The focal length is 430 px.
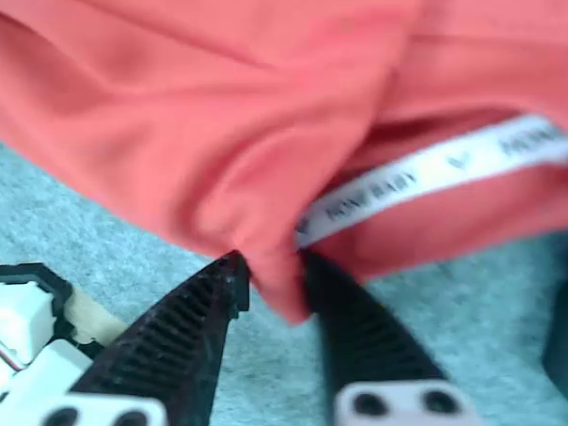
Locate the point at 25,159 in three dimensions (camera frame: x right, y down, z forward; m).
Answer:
(-0.081, -0.017, 0.133)

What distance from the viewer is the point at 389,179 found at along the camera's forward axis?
4.51 inches

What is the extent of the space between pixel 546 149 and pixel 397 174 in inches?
1.37

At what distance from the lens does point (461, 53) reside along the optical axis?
100 mm

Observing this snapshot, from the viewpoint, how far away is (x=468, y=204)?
11.6cm

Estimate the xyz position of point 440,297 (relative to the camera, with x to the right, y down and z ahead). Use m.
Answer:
(0.049, 0.026, 0.135)

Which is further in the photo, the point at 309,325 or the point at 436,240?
the point at 309,325

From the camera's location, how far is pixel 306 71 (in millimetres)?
106

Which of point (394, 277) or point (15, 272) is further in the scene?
point (15, 272)

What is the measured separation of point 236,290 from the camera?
0.397ft

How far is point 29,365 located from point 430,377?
16.2 cm

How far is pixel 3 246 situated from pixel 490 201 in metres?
0.167

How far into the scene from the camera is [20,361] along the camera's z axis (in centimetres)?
17.4

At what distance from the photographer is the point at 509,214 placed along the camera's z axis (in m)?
0.114

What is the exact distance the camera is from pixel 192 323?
0.100m

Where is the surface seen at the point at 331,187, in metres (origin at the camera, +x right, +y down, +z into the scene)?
(0.013, -0.007, 0.121)

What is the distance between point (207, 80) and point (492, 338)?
11.9 centimetres

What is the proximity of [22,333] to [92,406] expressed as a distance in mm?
114

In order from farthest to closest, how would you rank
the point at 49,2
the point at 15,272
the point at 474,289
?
1. the point at 15,272
2. the point at 474,289
3. the point at 49,2

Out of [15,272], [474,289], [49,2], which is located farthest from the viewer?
[15,272]

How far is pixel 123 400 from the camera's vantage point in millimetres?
75

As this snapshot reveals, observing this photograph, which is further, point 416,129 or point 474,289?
point 474,289

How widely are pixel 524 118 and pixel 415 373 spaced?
0.065 m
